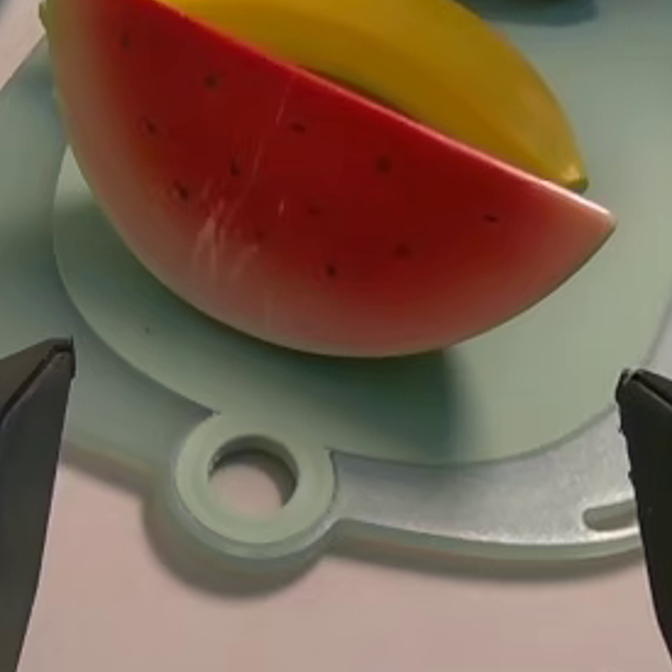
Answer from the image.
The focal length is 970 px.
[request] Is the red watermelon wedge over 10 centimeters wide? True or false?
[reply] false
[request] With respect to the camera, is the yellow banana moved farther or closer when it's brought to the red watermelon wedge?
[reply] closer
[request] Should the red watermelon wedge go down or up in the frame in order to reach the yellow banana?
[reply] up
